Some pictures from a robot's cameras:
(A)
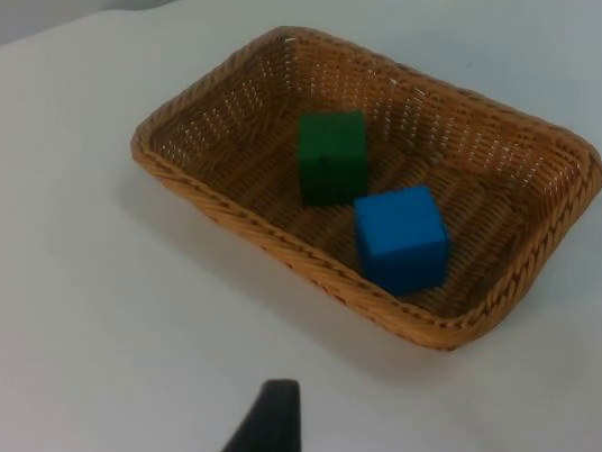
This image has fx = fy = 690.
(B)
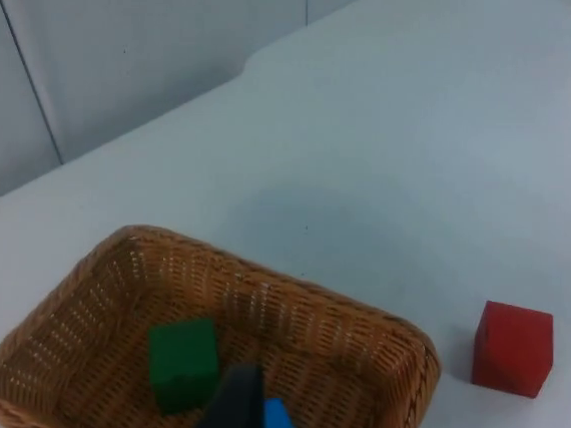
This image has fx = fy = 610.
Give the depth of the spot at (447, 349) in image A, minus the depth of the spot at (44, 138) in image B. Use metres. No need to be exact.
-0.25m
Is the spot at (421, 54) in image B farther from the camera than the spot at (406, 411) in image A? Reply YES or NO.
YES
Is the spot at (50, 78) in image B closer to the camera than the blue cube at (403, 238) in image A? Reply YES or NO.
NO
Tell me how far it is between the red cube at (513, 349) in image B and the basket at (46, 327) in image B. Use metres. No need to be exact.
0.35m
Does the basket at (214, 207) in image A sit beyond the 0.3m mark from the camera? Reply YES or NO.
YES
